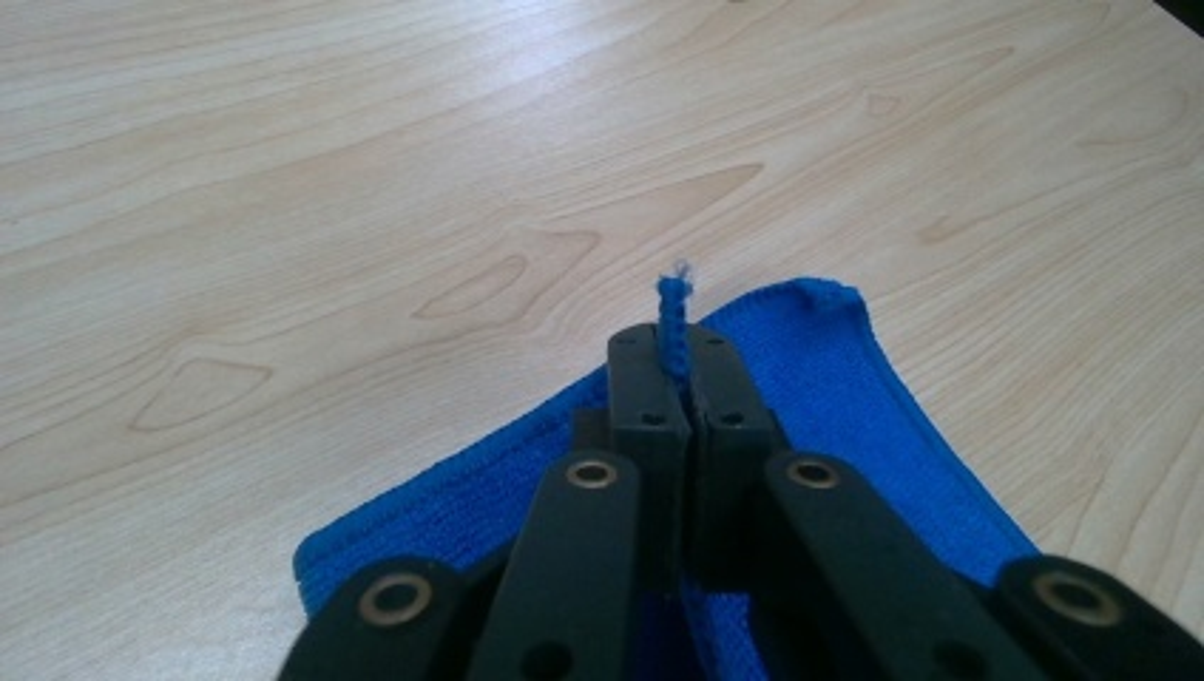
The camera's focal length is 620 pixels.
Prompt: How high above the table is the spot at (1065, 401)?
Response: 0.0 cm.

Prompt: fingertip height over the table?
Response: 5.3 cm.

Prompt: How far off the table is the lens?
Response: 15.2 cm.

